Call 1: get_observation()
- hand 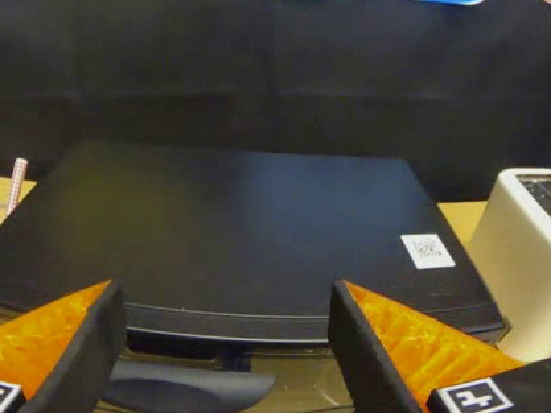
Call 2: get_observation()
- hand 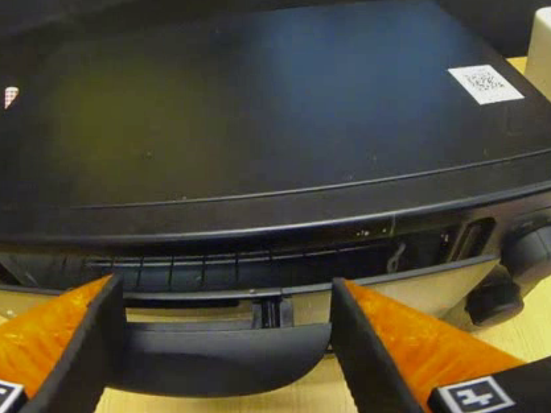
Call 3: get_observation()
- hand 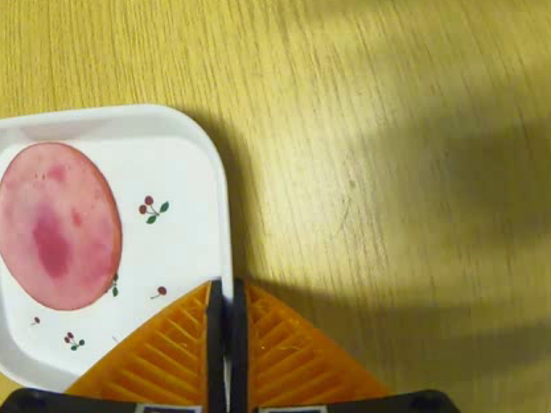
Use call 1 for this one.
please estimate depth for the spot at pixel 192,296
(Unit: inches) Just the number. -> 8.9
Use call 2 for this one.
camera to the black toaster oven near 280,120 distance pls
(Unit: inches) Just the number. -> 7.4
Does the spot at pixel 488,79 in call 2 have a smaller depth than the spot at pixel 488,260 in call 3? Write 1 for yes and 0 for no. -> 0
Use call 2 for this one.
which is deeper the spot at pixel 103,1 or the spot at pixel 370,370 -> spot at pixel 103,1
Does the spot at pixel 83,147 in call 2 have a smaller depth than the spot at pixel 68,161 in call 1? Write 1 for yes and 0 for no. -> 1
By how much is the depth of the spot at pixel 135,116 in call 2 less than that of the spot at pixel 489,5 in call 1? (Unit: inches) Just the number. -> 13.0
